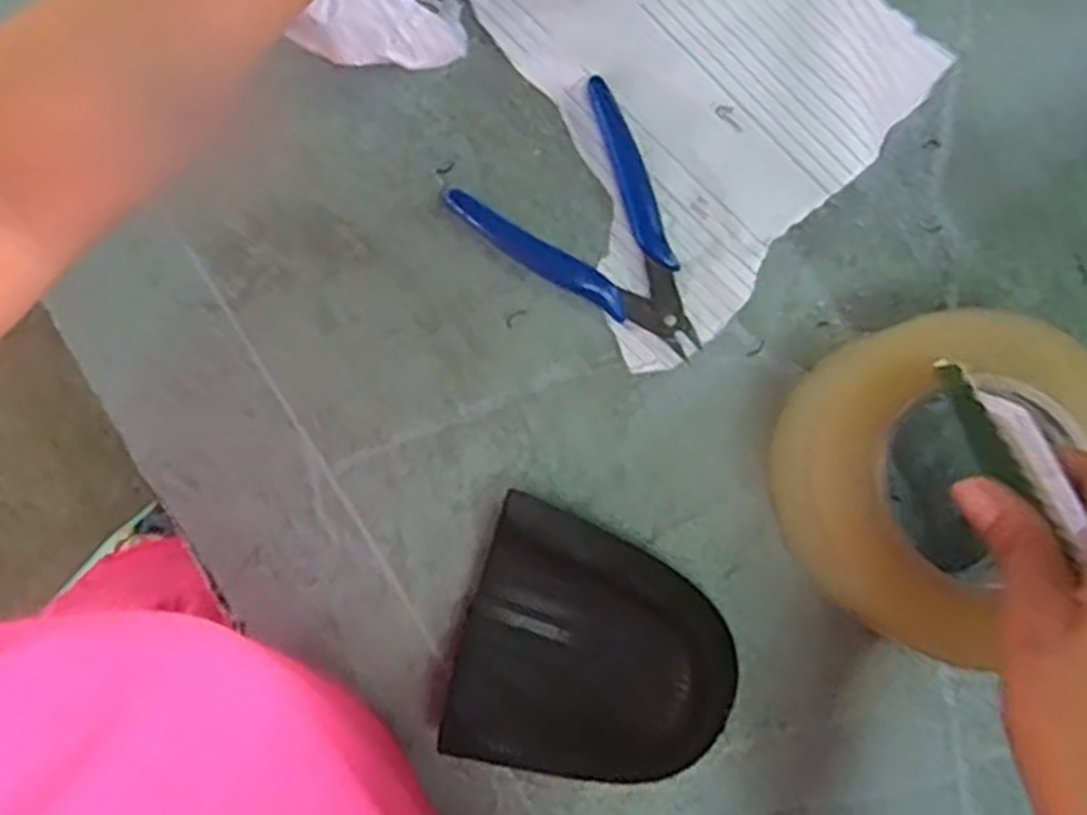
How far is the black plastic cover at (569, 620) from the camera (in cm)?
36.0
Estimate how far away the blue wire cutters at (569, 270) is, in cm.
39.4
